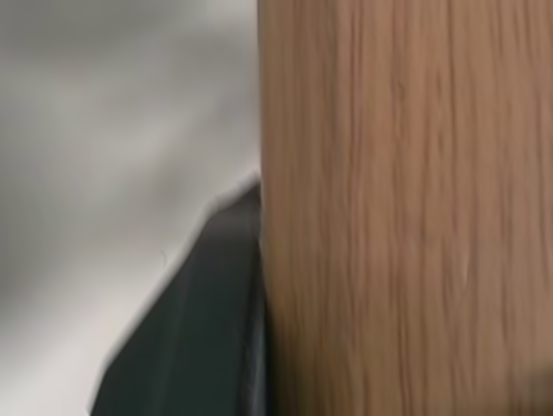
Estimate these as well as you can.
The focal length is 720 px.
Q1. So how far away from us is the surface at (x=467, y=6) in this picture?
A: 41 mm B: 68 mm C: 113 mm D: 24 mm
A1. B

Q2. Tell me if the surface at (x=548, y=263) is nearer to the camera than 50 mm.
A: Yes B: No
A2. B

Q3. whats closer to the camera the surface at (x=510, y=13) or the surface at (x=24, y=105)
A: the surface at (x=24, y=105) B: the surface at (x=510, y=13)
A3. B

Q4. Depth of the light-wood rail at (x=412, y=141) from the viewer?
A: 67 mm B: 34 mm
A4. A

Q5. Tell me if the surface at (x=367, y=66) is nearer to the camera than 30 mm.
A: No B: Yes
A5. A

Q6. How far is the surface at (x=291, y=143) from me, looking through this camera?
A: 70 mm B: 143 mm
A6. A

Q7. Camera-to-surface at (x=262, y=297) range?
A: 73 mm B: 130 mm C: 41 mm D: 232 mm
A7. A

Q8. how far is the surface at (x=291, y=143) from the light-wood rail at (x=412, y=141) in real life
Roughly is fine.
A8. 12 mm

